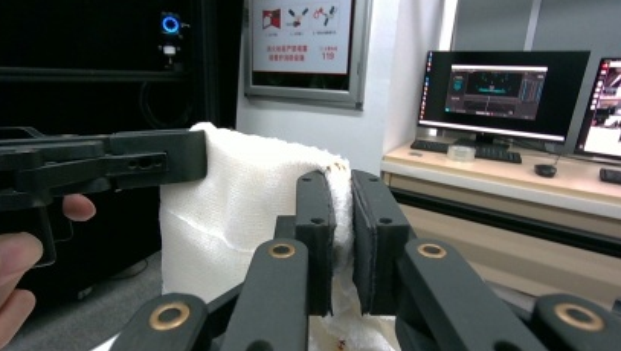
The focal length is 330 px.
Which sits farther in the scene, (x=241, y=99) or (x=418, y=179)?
(x=241, y=99)

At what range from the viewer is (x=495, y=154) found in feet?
4.231

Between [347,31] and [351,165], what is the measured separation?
52.5 centimetres

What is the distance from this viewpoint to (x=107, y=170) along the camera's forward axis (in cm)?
13.1

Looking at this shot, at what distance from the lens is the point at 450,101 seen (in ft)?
4.890

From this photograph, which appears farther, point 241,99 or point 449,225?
point 241,99

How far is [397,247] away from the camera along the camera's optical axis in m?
0.076

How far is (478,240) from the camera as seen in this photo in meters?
1.210

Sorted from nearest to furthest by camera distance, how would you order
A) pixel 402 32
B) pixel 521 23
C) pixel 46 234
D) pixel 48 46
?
pixel 46 234
pixel 48 46
pixel 402 32
pixel 521 23

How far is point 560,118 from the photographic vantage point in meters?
1.258

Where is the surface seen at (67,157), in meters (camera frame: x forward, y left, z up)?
(0.116, 0.086, 0.006)

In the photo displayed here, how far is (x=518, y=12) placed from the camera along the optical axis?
145.0 centimetres

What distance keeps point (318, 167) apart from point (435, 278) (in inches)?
2.23

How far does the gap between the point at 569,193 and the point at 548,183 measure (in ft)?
0.197

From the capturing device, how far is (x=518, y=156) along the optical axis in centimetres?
127.5

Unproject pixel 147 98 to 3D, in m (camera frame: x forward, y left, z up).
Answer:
(1.329, 0.660, 0.311)

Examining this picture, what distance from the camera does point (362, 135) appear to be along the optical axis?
1.330 m

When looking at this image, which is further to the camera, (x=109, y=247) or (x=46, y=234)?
(x=109, y=247)

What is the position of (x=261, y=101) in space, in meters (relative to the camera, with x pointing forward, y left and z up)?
(1.588, 0.234, 0.355)

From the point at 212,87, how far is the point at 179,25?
0.877 feet

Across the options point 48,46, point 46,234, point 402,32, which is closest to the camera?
point 46,234

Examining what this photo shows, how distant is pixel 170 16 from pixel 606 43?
1.712 metres

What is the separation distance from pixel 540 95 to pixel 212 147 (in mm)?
1500
